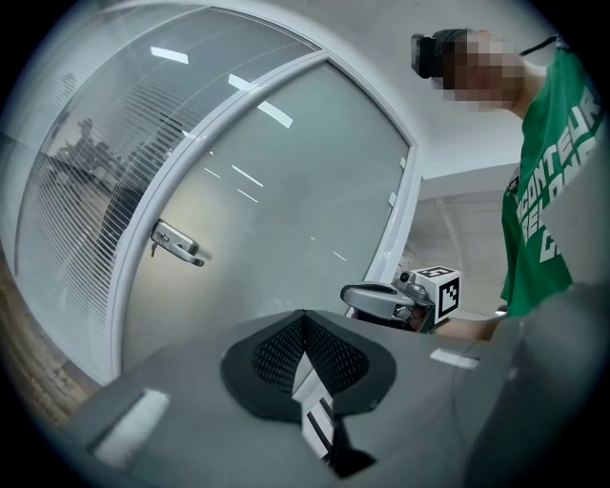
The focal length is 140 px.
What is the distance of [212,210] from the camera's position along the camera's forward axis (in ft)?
1.422

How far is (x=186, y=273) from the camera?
405mm

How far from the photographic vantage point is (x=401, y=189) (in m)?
0.799

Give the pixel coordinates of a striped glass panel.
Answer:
[67,191]

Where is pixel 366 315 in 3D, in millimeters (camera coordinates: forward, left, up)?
(185, -88, -109)

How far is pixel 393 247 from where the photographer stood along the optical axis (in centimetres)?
72.5

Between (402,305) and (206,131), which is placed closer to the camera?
(402,305)

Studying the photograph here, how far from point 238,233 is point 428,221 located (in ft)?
11.826

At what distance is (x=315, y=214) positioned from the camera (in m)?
0.587

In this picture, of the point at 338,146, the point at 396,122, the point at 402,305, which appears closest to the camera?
the point at 402,305

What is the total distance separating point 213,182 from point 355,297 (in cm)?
53.8

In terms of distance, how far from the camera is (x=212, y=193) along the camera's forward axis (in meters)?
0.429

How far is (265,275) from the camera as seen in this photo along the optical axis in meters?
0.519

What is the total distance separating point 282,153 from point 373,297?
0.574 m

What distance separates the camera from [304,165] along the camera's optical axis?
0.557 m

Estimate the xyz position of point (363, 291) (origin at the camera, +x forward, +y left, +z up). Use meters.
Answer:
(0.186, -0.080, -0.070)

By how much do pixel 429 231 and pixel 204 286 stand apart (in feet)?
13.179

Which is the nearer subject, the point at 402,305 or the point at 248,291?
the point at 402,305
